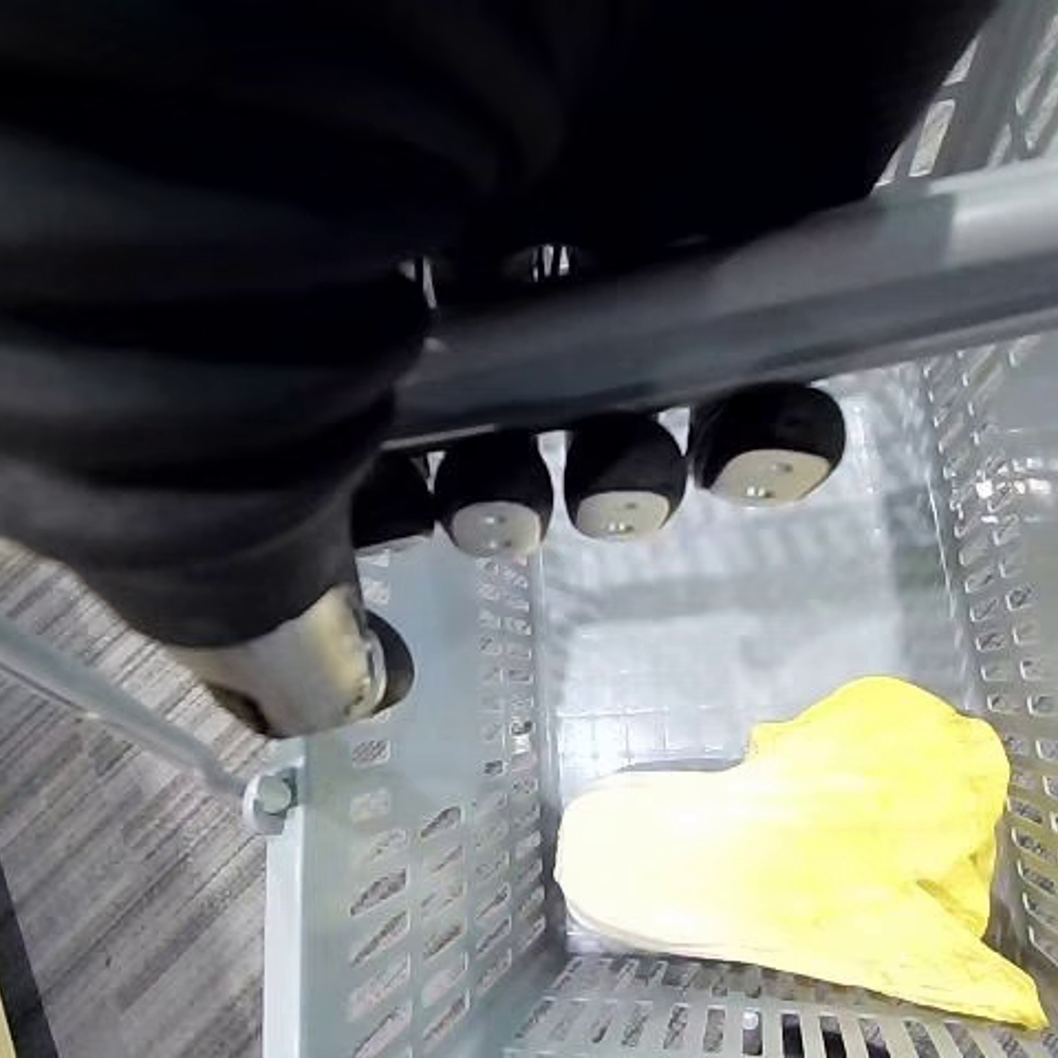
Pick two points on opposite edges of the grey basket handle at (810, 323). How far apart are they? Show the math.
Actual size ≈ 1.8 cm
Edges: (791, 231), (821, 377)
Size in the image = √((821 − 791)² + (377 − 231)²) = 149 px
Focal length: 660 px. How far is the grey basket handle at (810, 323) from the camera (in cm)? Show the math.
Distance = focal length × actual size / size in the image = 660 × 1.8 / 149 = 8.0 cm
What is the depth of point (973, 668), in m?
0.280
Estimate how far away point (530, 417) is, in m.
0.088
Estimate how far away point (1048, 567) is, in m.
0.212
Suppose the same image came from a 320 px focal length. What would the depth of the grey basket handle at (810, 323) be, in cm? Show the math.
Distance = focal length × actual size / size in the image = 320 × 1.8 / 149 = 3.9 cm
